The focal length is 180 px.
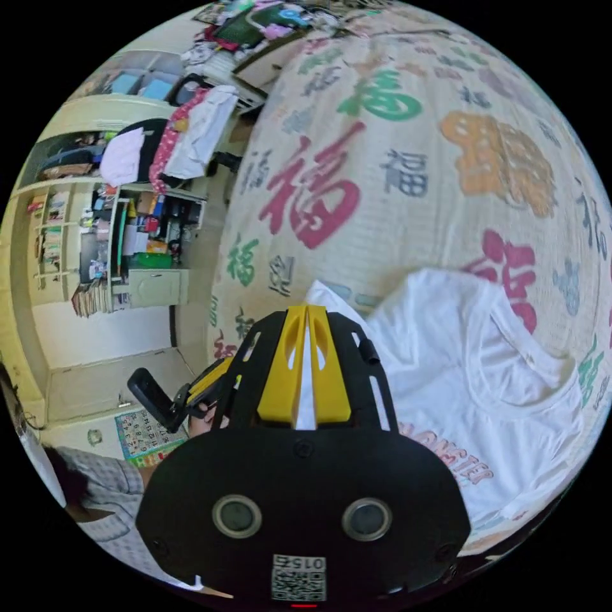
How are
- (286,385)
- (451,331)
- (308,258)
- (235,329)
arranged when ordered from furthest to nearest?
(235,329)
(308,258)
(451,331)
(286,385)

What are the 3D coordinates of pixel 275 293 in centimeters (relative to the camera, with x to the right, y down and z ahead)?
(-5.4, -3.0, 30.0)

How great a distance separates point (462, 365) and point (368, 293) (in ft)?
0.465

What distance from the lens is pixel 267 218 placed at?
297 millimetres

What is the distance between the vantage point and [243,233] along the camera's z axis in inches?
13.52

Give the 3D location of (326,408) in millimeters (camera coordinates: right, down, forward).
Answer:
(7, 36, 60)

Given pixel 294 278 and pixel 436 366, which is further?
pixel 294 278

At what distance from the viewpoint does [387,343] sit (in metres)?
0.200

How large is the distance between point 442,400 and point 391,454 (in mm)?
191

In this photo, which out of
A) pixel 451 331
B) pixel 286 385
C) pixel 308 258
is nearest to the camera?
pixel 286 385

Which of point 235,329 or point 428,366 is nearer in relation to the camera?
point 428,366

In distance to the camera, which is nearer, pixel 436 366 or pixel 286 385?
pixel 286 385

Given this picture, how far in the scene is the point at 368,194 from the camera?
19.1 centimetres

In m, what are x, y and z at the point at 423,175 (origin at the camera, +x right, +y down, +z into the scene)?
(0.138, -0.160, 0.149)

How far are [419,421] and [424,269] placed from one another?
186mm

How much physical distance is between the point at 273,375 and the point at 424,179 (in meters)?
0.249

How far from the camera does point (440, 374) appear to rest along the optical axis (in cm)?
16.4

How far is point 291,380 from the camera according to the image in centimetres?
7.1

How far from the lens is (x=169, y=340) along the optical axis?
2.103 meters

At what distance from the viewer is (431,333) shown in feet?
0.558

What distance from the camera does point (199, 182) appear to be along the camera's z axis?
1.261 m

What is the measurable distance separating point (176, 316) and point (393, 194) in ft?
8.704

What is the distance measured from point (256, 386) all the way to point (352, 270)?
188mm
